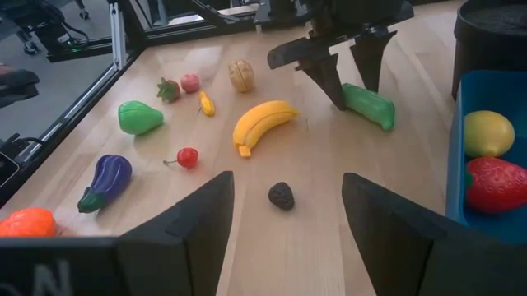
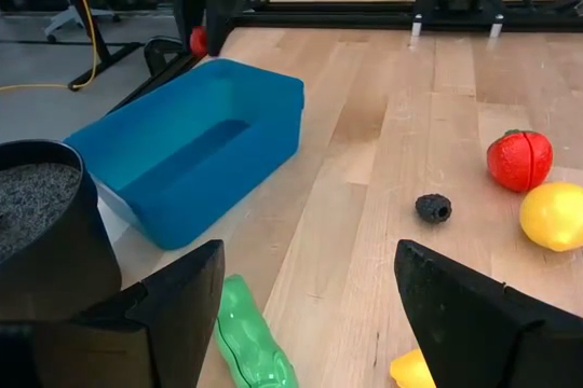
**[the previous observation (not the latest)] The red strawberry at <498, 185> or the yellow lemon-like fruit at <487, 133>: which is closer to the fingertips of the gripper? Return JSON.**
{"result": "red strawberry"}

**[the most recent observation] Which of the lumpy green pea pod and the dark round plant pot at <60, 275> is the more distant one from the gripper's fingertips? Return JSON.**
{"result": "dark round plant pot"}

